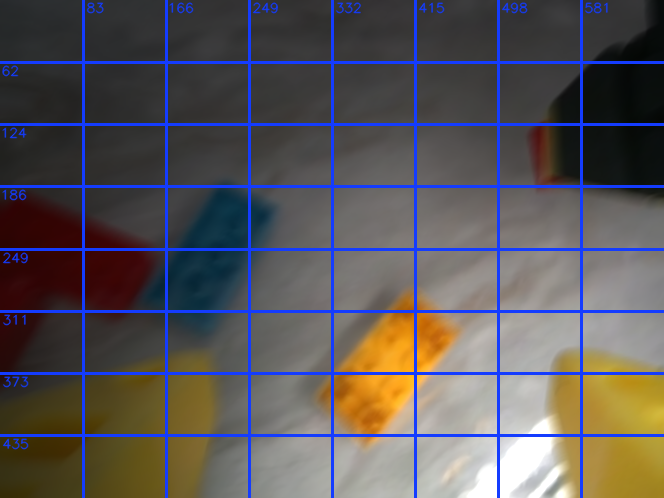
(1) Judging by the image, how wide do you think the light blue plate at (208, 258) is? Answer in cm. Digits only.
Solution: 3.3
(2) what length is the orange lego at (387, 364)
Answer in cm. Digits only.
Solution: 6.3
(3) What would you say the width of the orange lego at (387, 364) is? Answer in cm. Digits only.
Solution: 3.2
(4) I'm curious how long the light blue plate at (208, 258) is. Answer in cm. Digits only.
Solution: 6.4
